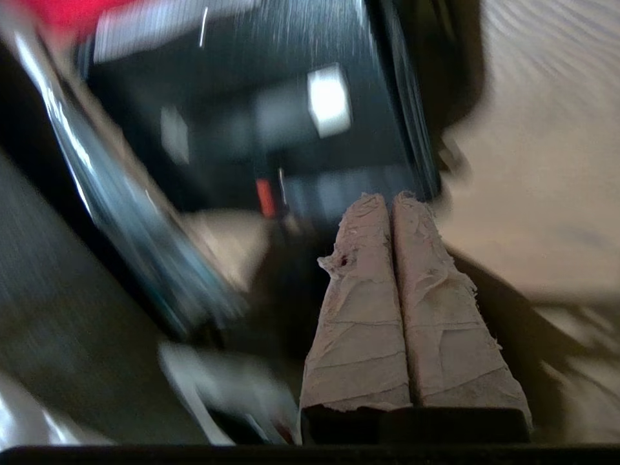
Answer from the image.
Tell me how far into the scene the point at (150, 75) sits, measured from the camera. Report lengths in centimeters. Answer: about 38.3 centimetres
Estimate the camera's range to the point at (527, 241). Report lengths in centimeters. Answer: about 51.6 centimetres
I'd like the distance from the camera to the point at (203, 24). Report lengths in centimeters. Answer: about 32.6 centimetres
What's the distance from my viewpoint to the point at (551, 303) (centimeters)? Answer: about 56.6 centimetres
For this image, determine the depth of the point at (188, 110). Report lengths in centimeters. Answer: about 39.3 centimetres
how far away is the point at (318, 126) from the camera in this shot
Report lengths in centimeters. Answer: about 34.6 centimetres
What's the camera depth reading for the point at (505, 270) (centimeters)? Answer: about 56.3 centimetres
